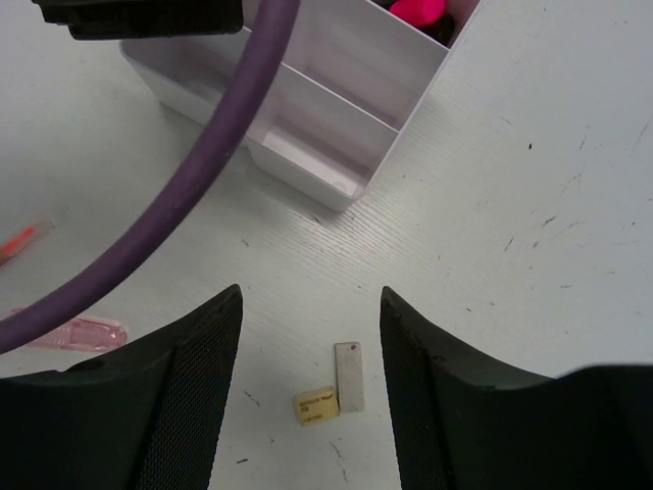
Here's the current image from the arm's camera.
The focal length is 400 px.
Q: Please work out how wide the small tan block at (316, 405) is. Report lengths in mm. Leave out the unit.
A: 33
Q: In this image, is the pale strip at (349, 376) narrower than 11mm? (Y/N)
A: N
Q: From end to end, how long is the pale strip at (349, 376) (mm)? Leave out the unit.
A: 56
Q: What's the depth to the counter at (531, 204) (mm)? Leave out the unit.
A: 354
